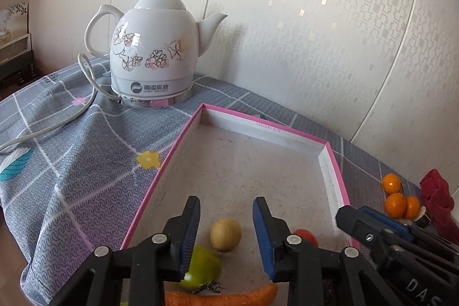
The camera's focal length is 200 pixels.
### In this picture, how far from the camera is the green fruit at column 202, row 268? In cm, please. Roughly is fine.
11 centimeters

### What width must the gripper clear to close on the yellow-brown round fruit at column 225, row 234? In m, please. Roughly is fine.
0.02 meters

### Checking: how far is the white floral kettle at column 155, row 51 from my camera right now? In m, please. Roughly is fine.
0.23 meters

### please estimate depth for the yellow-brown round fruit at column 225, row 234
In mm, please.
129 millimeters

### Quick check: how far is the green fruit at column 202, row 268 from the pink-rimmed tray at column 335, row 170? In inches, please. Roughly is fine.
8 inches

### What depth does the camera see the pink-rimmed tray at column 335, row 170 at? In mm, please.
217 millimeters

